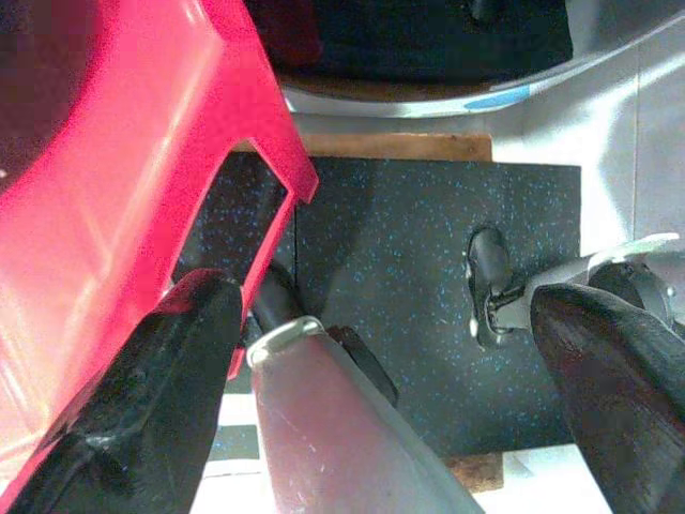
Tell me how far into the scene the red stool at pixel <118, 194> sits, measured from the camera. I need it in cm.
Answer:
about 19.0 centimeters
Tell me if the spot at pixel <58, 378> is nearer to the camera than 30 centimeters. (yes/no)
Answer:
yes
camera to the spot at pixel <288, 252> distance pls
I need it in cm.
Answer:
about 65.9 centimeters
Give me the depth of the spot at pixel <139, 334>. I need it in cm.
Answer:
about 6.9 centimeters
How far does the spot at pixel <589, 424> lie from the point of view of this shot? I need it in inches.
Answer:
about 3.1 inches
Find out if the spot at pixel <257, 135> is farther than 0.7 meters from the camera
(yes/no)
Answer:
no
